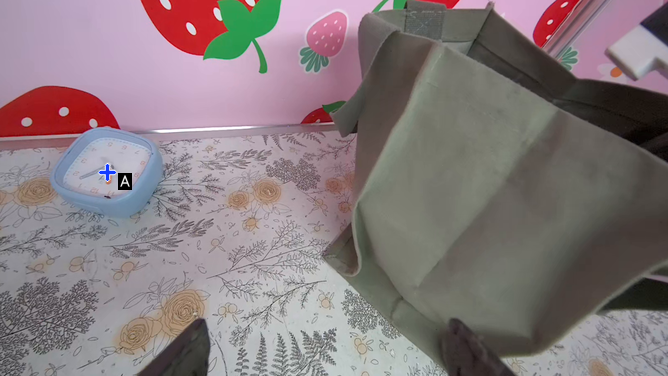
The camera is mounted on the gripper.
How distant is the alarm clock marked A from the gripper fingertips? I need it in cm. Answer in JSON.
{"estimate_cm": 34.4}
